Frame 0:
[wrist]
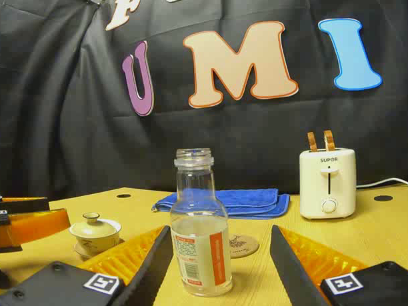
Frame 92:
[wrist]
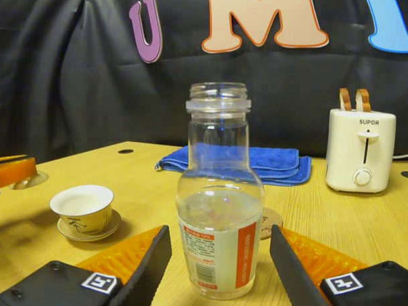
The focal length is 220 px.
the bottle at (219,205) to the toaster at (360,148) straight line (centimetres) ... 28.5
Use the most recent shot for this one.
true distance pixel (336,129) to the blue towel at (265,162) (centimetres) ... 17.3
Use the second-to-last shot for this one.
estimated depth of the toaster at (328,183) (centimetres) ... 34.1
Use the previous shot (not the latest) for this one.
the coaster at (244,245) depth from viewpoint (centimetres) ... 30.2
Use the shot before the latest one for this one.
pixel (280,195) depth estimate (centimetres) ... 51.7
